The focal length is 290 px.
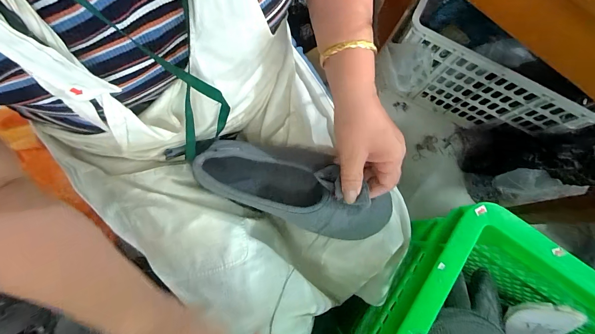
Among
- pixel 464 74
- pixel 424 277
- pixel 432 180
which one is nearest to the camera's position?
pixel 424 277

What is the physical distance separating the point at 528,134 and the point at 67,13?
977 mm

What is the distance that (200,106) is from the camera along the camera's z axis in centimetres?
28.3

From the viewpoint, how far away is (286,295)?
1.121 feet

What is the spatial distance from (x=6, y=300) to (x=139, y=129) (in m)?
0.63

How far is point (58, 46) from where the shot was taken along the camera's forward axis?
0.16 m

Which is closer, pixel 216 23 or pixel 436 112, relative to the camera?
pixel 216 23

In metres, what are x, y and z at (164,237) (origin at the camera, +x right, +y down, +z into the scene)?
(-0.154, 0.082, 0.335)

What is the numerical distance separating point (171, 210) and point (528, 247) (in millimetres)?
392

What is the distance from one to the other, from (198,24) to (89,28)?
6.3 centimetres

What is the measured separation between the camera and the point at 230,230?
343mm

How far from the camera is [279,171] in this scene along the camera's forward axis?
14.41 inches

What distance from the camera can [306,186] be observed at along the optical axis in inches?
14.06

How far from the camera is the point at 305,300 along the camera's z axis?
35.2 cm

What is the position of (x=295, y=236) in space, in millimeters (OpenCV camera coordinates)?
(-3, 100, 417)

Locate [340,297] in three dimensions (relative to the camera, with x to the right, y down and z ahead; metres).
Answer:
(0.057, 0.175, 0.390)

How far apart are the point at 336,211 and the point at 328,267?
0.328 ft

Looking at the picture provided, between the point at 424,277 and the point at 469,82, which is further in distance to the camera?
the point at 469,82

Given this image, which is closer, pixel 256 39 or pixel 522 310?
pixel 256 39

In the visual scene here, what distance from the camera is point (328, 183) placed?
1.119ft

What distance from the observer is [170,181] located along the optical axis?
1.136ft

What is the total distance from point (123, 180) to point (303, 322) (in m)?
0.27

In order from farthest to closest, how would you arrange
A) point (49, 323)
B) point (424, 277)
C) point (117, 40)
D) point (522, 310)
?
point (49, 323) > point (522, 310) > point (424, 277) > point (117, 40)
